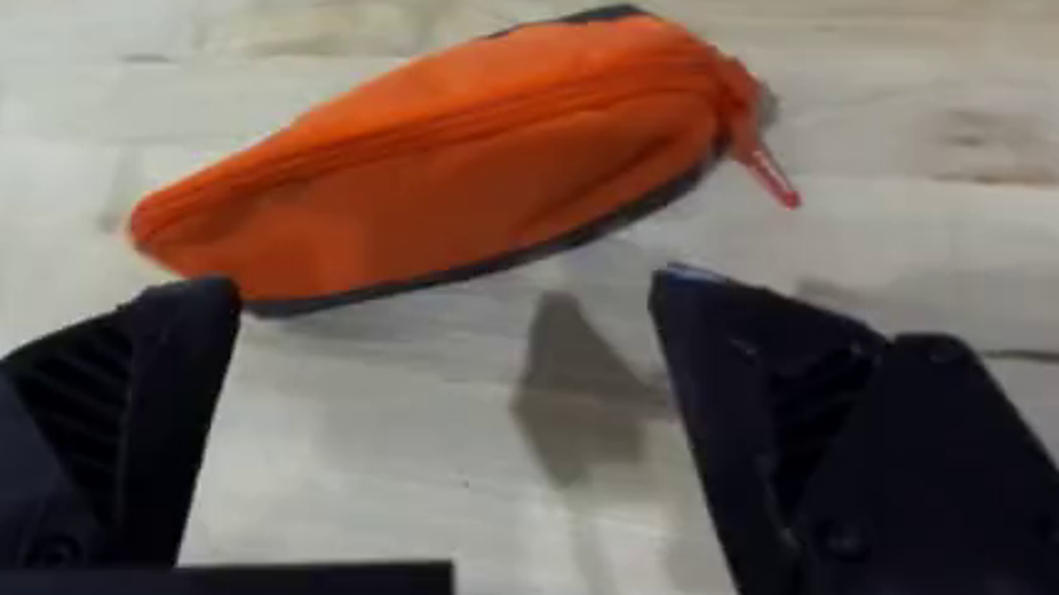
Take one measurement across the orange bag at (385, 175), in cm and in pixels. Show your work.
Actual size ≈ 25.2 cm
Edges: (131, 232), (761, 92)
Size in the image = sqrt((761 - 131)^2 + (232 - 92)^2) = 645 px
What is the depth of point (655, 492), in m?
0.346
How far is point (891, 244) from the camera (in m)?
0.328
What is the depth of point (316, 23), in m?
0.421
